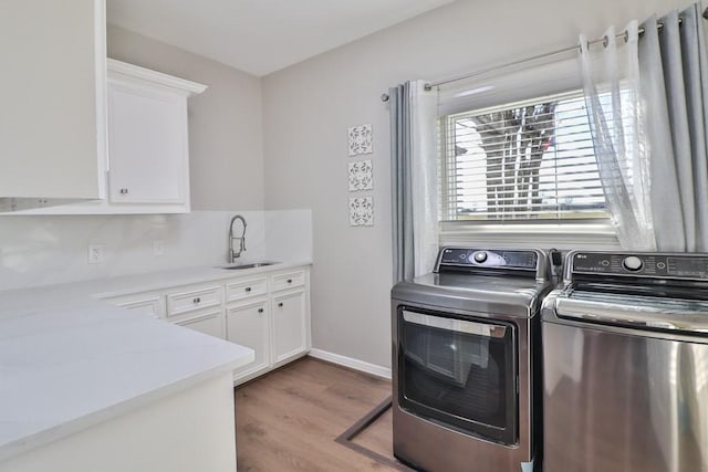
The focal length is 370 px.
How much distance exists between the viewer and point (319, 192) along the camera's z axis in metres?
3.26

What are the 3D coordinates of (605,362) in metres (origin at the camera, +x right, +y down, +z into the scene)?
(0.93, 0.47, 1.39)

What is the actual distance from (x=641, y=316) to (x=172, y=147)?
2.78 metres

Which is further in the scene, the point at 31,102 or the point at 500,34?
the point at 500,34

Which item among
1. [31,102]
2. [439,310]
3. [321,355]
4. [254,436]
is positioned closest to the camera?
[31,102]

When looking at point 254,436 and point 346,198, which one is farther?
point 346,198

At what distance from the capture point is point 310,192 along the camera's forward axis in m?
3.32

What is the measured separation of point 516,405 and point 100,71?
1784 mm

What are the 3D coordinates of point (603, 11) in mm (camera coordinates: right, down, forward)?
(1302, -1172, 1956)

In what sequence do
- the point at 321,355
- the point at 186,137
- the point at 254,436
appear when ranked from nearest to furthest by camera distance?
the point at 254,436 < the point at 186,137 < the point at 321,355

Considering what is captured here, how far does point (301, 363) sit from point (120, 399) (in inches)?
103

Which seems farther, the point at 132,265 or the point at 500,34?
the point at 132,265

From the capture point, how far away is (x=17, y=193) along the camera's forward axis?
0.66 m

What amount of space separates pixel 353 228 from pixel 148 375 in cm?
227

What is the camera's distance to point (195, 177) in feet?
10.3

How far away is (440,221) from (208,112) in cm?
217

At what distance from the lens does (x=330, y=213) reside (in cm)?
320

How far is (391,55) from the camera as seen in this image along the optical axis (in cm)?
278

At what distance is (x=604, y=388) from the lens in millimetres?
1392

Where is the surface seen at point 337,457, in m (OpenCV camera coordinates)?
(-0.08, 1.16, 1.97)

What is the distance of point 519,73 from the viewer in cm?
220

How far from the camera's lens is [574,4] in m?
2.04

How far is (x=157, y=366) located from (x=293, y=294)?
2.31 metres
